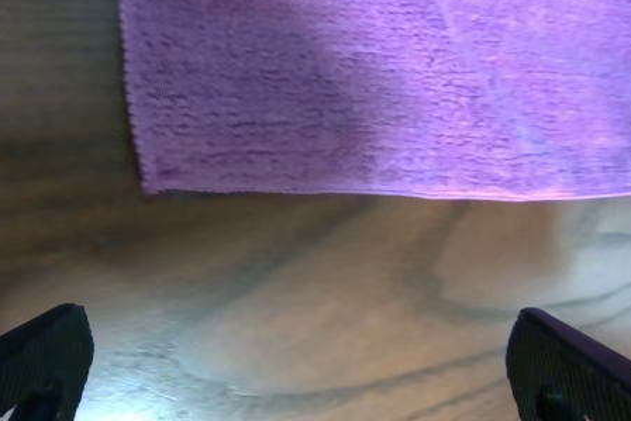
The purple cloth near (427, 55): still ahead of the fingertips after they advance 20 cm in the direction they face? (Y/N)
N

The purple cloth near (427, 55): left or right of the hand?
right

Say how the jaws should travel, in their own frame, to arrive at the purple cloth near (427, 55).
right 4.9 cm, up 3.6 cm, forward 9.8 cm

